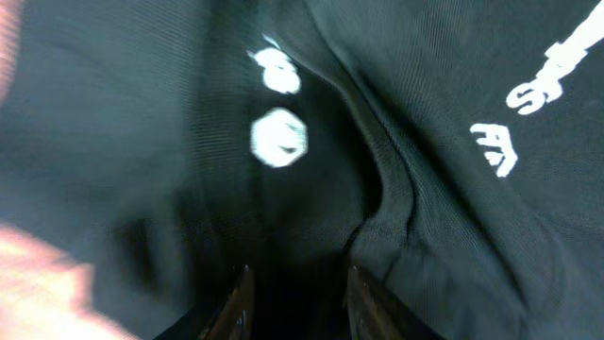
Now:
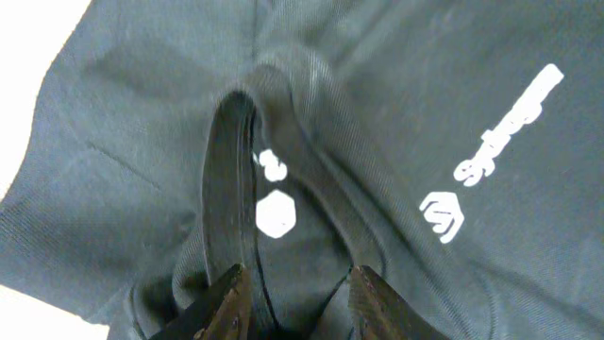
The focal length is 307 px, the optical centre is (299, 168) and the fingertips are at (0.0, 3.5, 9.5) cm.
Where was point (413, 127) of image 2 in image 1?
[458, 37]
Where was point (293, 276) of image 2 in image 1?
[304, 210]
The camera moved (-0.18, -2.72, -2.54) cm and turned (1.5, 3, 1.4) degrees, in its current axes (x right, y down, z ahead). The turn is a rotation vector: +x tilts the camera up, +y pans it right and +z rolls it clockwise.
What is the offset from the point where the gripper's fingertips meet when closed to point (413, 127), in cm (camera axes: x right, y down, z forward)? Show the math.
In image 1: (458, 37)
Lens distortion: small
Without the rotation = (458, 37) rotated by (-1.5, -3, -1.4) degrees = (434, 46)
Disparity in y = 46 - 127 = -81 px
Pixels from centre = 46 - 168 = -122 px
Depth = (focal length * move down - pixels from centre * move ahead) / disparity = (307 * (-2.72) - (-122) * (-2.54)) / (-81) = (-835.04 - 309.88) / (-81) = -1144.92 / (-81) = 14.1 cm
Right of the camera = (x - centre x) * depth / focal length = (413 - 299) * 14.1 / 307 = 5.2 cm
Down from the camera = (y - centre y) * depth / focal length = (127 - 168) * 14.1 / 307 = -1.9 cm
Offset = (right, down, depth) - fingertips = (5.2, -1.9, 14.1) - (0.0, 3.5, 9.5) = (5.2, -5.4, 4.6) cm
Between the fingers? no
